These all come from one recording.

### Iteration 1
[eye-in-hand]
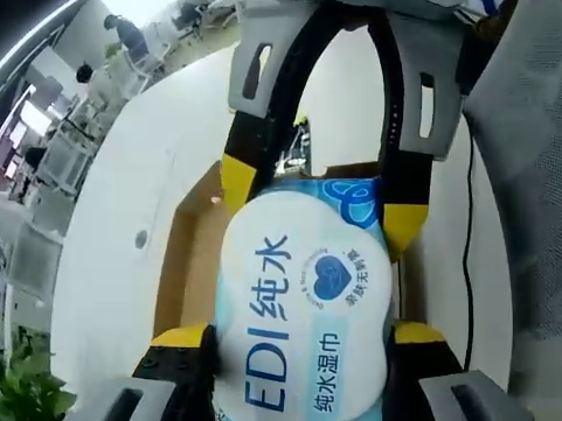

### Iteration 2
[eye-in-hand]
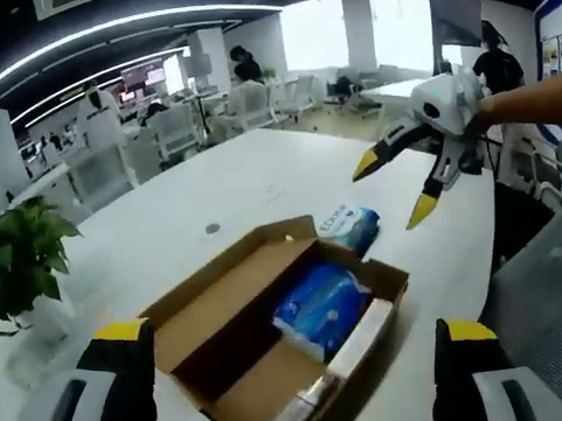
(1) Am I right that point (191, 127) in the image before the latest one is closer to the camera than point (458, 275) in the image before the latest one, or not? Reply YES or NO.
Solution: NO

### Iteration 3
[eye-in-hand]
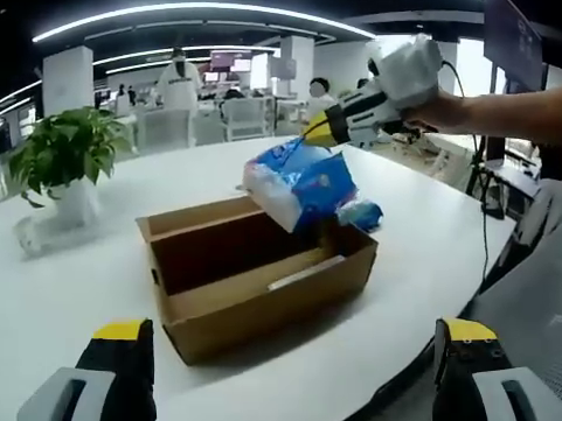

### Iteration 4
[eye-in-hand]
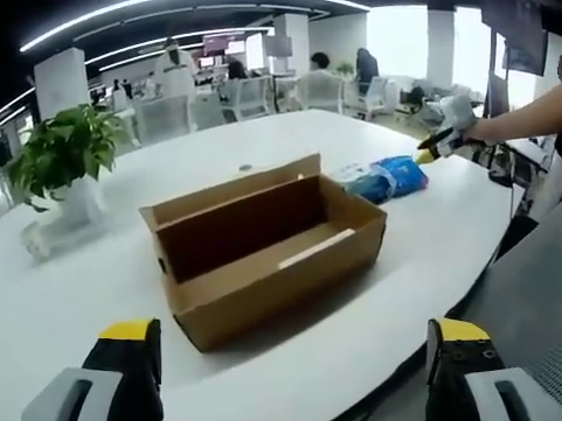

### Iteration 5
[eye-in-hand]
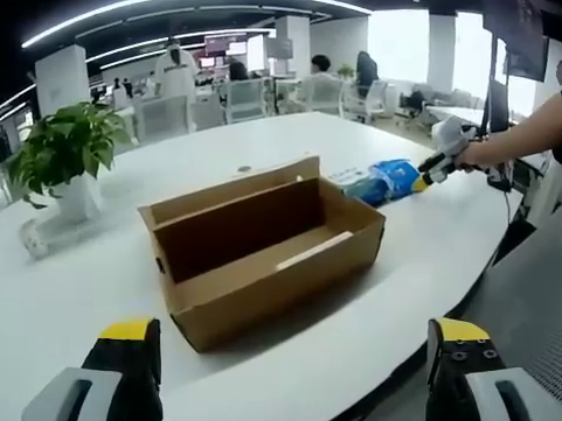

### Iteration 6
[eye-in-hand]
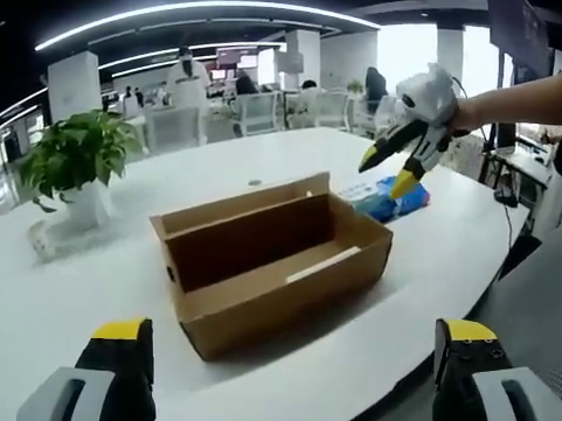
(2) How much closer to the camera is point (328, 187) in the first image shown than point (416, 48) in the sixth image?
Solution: 384.0 cm
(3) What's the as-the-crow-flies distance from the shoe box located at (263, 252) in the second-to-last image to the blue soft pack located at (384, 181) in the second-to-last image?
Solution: Approx. 29.4 cm
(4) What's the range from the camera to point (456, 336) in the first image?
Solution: Approx. 19.1 cm
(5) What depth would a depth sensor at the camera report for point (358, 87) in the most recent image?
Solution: Approx. 445.8 cm
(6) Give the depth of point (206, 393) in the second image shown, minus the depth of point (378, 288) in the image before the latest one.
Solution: -6.9 cm
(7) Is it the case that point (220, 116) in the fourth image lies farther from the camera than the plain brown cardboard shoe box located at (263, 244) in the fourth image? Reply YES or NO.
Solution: YES
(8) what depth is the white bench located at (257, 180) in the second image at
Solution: Approx. 77.4 cm
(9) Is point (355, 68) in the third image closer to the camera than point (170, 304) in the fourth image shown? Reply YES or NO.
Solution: NO
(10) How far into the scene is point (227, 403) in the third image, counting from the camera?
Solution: Approx. 20.6 cm
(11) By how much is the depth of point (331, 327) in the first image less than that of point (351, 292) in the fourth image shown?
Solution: 23.7 cm
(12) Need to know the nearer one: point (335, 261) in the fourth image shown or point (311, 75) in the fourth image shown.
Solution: Point (335, 261) in the fourth image shown
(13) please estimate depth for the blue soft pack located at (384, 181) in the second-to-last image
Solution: Approx. 49.2 cm
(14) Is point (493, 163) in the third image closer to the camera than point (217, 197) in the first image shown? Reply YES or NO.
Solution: NO
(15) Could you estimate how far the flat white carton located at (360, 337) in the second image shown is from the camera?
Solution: Approx. 25.4 cm
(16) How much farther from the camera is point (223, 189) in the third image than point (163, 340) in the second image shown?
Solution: 39.1 cm
